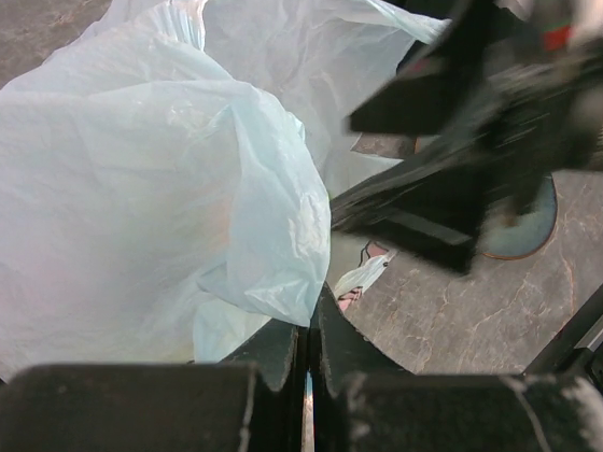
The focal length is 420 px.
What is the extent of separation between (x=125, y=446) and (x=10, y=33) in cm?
51.1

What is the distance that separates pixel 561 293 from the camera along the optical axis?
1.706ft

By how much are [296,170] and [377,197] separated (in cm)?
8.1

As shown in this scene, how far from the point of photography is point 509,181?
0.506 feet

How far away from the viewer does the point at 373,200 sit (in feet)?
0.61

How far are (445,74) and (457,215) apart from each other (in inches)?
3.82

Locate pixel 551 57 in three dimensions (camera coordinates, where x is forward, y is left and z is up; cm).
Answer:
(13.3, -8.1, 5.4)

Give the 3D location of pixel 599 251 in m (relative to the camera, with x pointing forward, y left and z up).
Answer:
(0.565, -0.413, -0.035)

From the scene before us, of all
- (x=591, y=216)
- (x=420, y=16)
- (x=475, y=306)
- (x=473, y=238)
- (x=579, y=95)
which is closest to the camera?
(x=579, y=95)

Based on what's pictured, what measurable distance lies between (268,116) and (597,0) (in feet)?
0.42

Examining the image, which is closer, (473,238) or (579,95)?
(579,95)

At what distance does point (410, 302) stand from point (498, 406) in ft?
1.44

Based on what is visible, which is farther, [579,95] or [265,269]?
[579,95]

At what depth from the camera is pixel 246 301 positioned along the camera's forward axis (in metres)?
0.11

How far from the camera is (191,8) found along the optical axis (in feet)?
0.50

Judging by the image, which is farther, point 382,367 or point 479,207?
point 479,207

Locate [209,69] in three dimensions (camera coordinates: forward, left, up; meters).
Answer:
(0.133, 0.028, 0.049)

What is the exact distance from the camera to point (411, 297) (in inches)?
17.83

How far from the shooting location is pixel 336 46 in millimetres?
316

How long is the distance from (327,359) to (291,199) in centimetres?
4.1

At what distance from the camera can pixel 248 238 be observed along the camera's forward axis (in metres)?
0.11

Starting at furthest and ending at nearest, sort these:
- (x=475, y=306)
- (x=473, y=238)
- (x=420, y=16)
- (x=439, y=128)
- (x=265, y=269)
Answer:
(x=475, y=306)
(x=420, y=16)
(x=439, y=128)
(x=473, y=238)
(x=265, y=269)

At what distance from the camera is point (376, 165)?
0.39 metres
